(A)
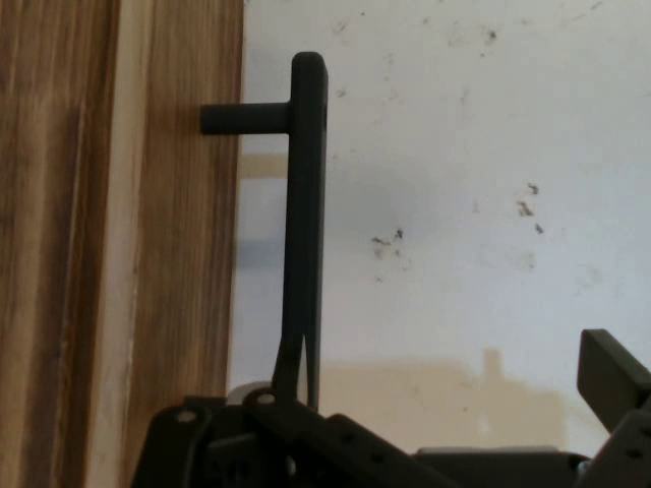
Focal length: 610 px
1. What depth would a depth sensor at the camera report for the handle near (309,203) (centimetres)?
25.6 centimeters
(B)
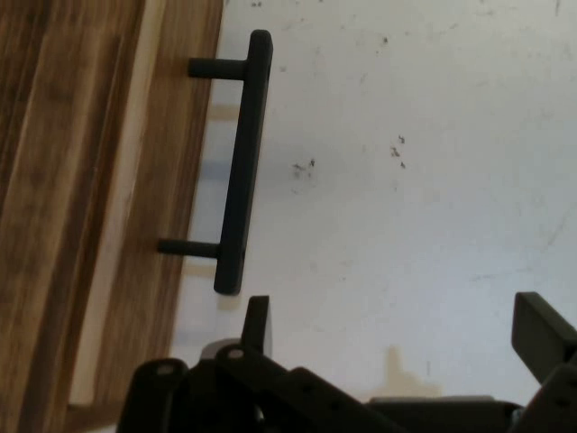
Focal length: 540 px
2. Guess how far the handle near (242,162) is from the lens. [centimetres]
35.1 centimeters
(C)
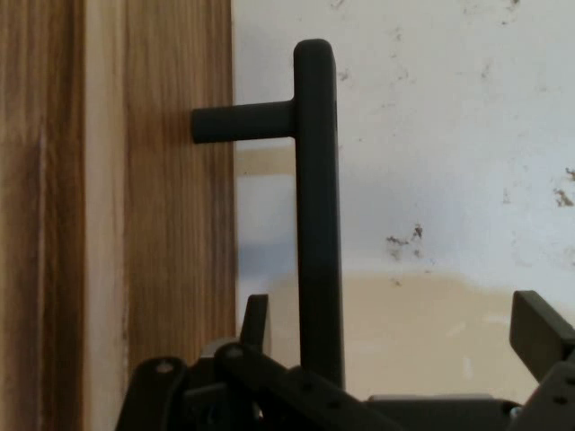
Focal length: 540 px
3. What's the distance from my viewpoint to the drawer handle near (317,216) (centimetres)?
19.3 centimeters
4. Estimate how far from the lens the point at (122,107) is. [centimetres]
16.4 centimeters
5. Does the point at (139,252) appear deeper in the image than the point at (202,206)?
No
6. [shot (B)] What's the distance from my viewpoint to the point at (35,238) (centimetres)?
28.7 centimeters
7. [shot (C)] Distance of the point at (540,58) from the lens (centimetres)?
24.9 centimeters
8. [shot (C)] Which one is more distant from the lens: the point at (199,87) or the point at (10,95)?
The point at (199,87)
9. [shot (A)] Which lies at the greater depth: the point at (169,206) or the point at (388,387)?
The point at (388,387)
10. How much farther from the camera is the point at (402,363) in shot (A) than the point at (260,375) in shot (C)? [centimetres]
19.6 centimeters
